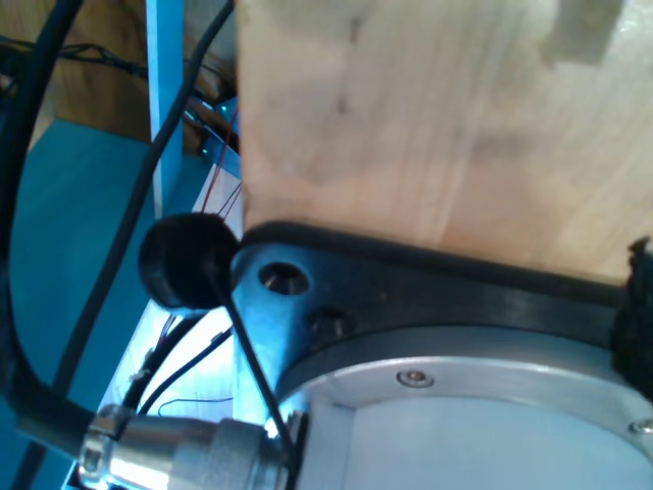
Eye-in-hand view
Which is at less depth: the point at (582, 301) or the wooden board located at (429, 123)?
Answer: wooden board located at (429, 123)
Judging from the image, how far is the point at (582, 301) from the point at (310, 149) (inches)? Leave out the unit.
Answer: 2.6
How far into the scene is the point at (546, 457), counting from the camera (inches)? Leave out the unit.
Answer: 5.2
